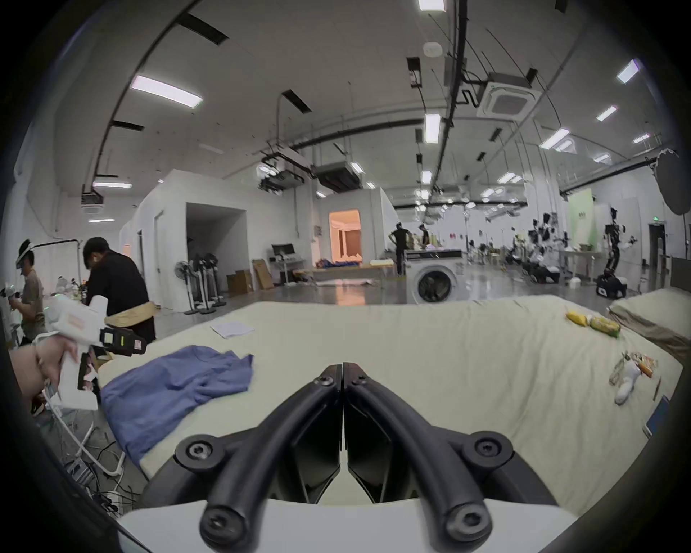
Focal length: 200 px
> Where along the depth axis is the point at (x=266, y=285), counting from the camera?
Around 561 centimeters
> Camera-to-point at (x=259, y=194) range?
Around 562 centimeters
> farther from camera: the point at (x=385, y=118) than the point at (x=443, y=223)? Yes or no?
No
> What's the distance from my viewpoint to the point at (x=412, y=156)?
Around 790 centimeters
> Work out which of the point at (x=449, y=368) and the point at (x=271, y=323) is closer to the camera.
The point at (x=449, y=368)
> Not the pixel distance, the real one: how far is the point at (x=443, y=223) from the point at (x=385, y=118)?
Around 473 centimeters
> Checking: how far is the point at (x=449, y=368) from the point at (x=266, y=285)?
Around 576 centimeters
